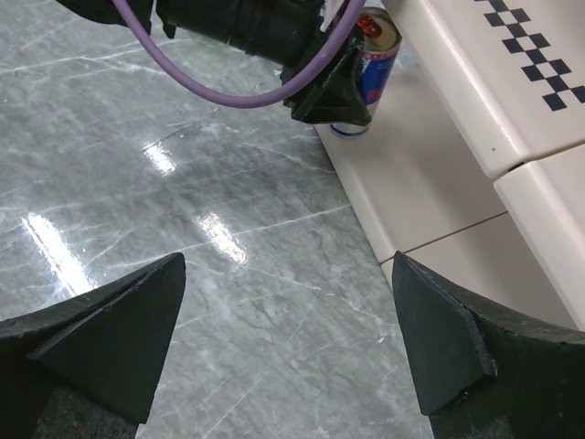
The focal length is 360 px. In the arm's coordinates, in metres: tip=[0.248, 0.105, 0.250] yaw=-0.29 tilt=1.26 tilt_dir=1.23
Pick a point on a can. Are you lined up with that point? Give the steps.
Can: pixel (382, 38)
Going straight down, the gripper lands at: (264, 321)
Gap right in the image ≈ 0.085 m
Gap up in the image ≈ 0.215 m
Image right, in the arm's axes = (cos(yaw), sin(yaw)) = (cos(-0.29), sin(-0.29)) = (0.958, -0.286)
Image up, in the arm's axes = (-sin(yaw), cos(yaw)) = (0.286, 0.958)
Move = gap right * image right + gap up * image up = 0.085 * (0.958, -0.286) + 0.215 * (0.286, 0.958) = (0.143, 0.182) m
Goal = tip + move = (0.248, 0.105) + (0.143, 0.182) = (0.391, 0.287) m
Length of the move = sqrt(0.143^2 + 0.182^2) = 0.231 m
Lined up (within 0.02 m)? 0.231 >= 0.02, so no
